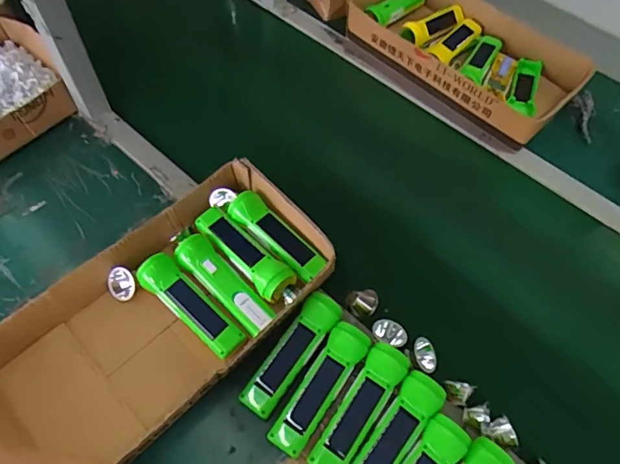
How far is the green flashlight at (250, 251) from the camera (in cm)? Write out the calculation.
Edge pixels: (205, 210), (282, 292)
Real size ≈ 15.2 cm
Apparent size = sqrt((282 - 205)^2 + (292 - 210)^2) = 112 px
Focal length ≈ 460 px
Distance from the camera = focal length * real size / apparent size = 460 * 15.2 / 112 = 62.4 cm
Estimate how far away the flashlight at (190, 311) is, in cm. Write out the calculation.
Edge pixels: (145, 260), (234, 349)
Real size ≈ 16.6 cm
Apparent size = sqrt((234 - 145)^2 + (349 - 260)^2) = 126 px
Distance from the camera = focal length * real size / apparent size = 460 * 16.6 / 126 = 60.6 cm
